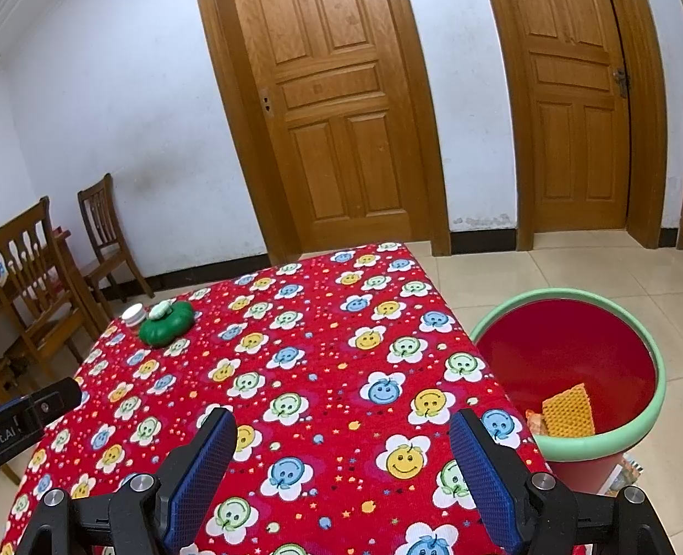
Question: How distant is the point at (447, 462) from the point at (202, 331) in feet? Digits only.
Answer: 1.2

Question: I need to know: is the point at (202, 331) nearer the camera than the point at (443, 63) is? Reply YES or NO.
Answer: YES

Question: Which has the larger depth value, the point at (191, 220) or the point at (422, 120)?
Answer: point at (191, 220)

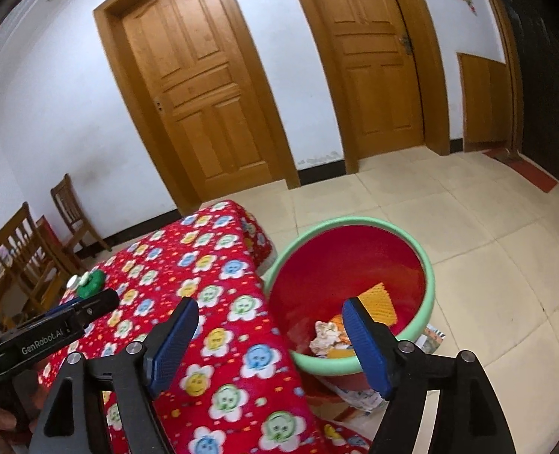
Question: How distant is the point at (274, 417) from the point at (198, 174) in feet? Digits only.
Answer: 6.1

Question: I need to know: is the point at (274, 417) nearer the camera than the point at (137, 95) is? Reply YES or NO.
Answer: YES

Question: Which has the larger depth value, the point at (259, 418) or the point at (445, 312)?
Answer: point at (445, 312)

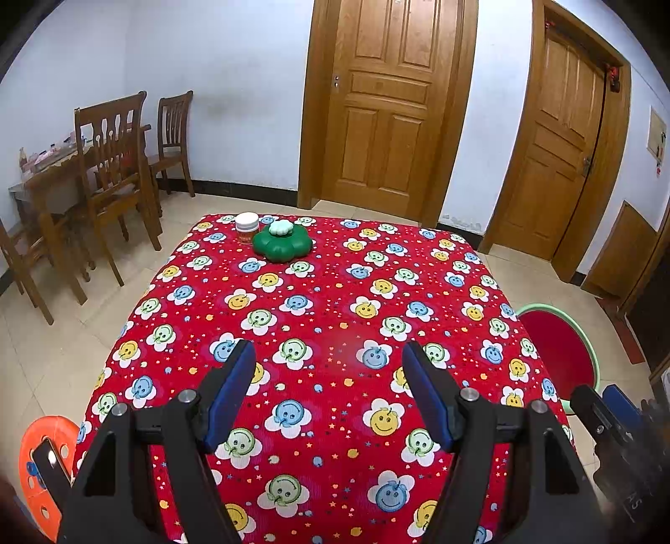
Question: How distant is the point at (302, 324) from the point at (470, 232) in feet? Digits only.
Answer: 5.3

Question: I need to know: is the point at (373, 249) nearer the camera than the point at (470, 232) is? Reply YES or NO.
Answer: YES

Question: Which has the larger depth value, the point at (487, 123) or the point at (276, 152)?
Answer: point at (276, 152)

